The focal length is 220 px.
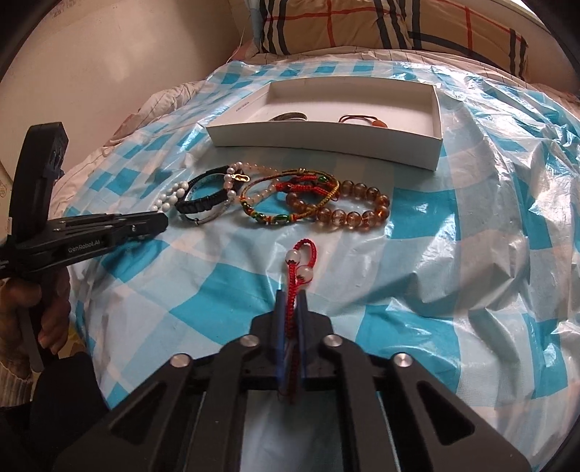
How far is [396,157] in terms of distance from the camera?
0.573ft

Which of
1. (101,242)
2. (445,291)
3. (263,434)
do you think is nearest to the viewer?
(263,434)

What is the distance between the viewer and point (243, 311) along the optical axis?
0.374ft

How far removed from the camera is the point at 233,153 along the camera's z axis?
0.254 metres

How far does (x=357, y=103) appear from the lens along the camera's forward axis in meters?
0.267

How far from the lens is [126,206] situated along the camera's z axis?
0.831ft

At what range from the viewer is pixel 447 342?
8.1cm

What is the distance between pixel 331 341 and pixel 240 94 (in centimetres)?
51.8

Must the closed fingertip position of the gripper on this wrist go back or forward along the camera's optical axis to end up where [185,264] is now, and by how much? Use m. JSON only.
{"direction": "forward", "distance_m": 0.023}

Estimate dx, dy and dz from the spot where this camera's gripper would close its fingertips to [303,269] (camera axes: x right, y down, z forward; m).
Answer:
(0.006, -0.021, 0.000)

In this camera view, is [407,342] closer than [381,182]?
Yes

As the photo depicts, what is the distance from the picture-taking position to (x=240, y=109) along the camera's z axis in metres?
0.305

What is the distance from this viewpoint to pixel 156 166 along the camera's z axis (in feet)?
0.960

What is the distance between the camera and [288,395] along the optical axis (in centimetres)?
8.1

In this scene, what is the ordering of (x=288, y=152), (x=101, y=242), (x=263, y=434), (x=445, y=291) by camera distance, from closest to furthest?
(x=263, y=434) < (x=445, y=291) < (x=101, y=242) < (x=288, y=152)

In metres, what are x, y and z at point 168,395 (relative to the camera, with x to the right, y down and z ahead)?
(-0.037, 0.045, 0.047)

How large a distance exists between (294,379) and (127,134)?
732 mm

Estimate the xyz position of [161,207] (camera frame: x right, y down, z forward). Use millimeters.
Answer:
(-139, -39, 208)

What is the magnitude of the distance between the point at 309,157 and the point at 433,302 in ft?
0.568

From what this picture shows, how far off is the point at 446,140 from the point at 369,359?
0.759 feet

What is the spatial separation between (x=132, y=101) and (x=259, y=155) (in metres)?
0.826

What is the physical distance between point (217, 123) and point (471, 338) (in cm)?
35.4

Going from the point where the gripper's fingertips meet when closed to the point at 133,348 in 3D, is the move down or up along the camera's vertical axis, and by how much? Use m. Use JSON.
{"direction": "down", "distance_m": 0.022}

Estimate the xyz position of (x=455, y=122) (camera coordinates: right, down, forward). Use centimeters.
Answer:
(19.8, -14.6, 18.5)

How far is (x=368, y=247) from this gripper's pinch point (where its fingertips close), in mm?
59

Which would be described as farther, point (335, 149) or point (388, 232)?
point (335, 149)

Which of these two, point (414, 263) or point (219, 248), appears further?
point (219, 248)
